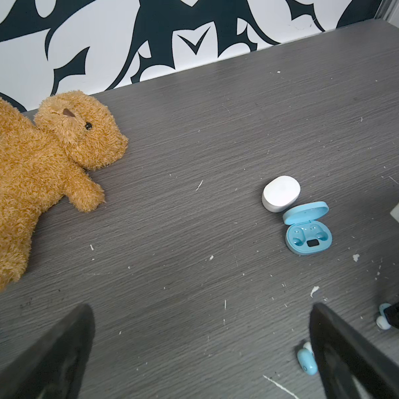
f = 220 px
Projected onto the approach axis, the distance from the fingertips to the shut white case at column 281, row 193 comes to 231 millimetres.
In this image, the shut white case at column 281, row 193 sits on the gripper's right.
